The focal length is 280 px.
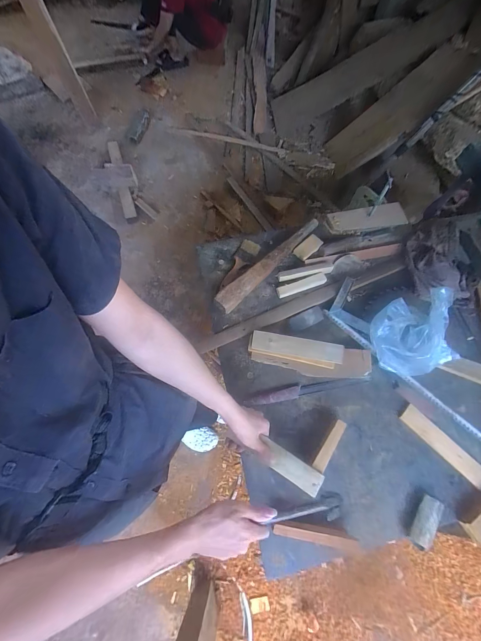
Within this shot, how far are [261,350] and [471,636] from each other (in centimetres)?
149.7

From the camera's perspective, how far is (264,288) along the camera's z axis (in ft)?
2.686

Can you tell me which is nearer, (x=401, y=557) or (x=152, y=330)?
(x=152, y=330)

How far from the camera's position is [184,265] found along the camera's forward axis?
5.310ft

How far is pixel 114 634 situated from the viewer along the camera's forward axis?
3.618ft

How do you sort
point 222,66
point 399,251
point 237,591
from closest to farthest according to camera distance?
point 399,251, point 237,591, point 222,66

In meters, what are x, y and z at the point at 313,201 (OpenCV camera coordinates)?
(0.478, -0.781, 1.836)

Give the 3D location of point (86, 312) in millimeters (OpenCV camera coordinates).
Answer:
(-178, -10, 325)

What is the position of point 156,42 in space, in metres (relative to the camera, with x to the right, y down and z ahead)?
(-0.586, -1.931, 1.947)

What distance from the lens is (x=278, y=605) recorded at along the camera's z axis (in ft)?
3.690

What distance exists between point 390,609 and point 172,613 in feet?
2.871

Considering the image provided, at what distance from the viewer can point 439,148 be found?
1617 mm

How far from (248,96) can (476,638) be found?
3042 millimetres

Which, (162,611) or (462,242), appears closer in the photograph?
(462,242)

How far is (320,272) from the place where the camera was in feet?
2.677

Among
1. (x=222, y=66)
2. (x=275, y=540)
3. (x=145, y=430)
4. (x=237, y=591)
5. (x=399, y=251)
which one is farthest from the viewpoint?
(x=222, y=66)

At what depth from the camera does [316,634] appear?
109.4 cm

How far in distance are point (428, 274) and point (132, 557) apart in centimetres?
90.8

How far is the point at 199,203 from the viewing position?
1.781 meters

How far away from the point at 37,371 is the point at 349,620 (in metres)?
1.548

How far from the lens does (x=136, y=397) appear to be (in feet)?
1.488

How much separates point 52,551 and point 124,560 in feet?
0.295

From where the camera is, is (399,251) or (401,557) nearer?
(399,251)
